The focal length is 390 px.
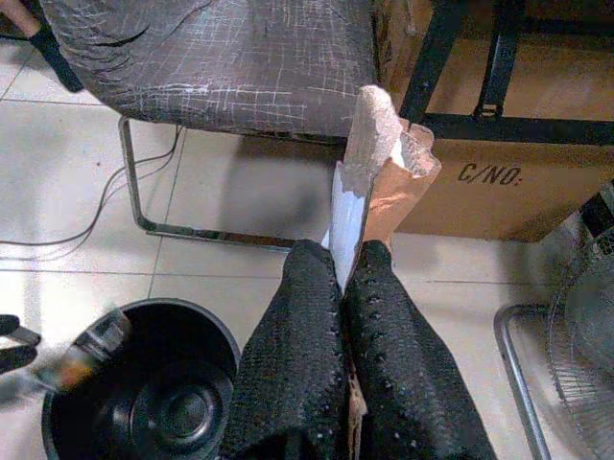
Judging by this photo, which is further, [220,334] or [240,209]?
[240,209]

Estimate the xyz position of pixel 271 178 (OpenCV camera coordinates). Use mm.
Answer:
(-104, -132, 1073)

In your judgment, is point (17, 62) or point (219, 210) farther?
point (17, 62)

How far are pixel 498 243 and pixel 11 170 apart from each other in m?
1.301

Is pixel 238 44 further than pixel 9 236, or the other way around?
pixel 9 236

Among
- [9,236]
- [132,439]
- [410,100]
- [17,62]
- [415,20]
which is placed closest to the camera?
[410,100]

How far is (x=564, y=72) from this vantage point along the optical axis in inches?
22.96

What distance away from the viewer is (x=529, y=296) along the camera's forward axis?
3.070 feet

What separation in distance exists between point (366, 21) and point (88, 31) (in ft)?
1.606

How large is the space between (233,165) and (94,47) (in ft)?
1.794

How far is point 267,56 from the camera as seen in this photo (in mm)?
660

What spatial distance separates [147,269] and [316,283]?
914 mm

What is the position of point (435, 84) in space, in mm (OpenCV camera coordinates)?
(149, -166, 449)

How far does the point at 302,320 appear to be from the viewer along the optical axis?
0.062 meters

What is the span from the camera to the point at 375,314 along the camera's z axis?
6.6 centimetres

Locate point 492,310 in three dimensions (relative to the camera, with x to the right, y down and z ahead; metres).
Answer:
(0.437, 0.202, 0.909)

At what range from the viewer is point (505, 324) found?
33.99 inches

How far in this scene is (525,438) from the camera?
2.505ft

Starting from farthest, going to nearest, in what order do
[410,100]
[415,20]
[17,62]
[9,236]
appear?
1. [17,62]
2. [9,236]
3. [415,20]
4. [410,100]

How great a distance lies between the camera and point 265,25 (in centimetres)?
71.1

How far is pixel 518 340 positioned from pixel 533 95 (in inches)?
21.48

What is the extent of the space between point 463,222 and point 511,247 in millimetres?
173

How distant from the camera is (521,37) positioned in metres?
0.490
